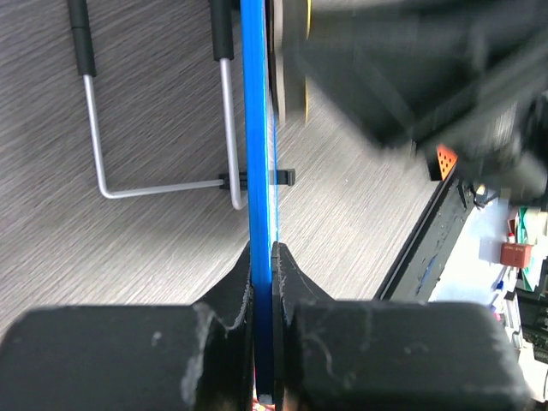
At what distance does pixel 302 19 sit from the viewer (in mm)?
149

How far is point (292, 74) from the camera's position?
0.16 m

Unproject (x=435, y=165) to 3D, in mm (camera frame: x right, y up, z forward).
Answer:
(263, 68, 548)

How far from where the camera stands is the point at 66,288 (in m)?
0.22

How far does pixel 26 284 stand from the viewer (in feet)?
0.66

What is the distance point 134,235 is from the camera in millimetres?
244

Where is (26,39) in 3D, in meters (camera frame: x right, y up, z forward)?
(-0.144, 0.097, 0.192)

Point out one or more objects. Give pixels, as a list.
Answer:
- bent wire bracket [154,190]

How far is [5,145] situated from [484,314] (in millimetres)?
239

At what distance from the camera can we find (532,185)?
0.23 metres

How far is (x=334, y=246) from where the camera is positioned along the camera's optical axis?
0.40 m

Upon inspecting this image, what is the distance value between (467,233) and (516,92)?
2.064 ft

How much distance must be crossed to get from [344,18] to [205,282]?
0.22 meters

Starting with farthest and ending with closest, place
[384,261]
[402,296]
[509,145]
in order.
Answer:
[402,296]
[384,261]
[509,145]

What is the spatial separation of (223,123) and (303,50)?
14.5cm

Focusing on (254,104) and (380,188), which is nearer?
(254,104)

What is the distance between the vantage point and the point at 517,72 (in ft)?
0.49

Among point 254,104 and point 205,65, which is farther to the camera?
point 205,65
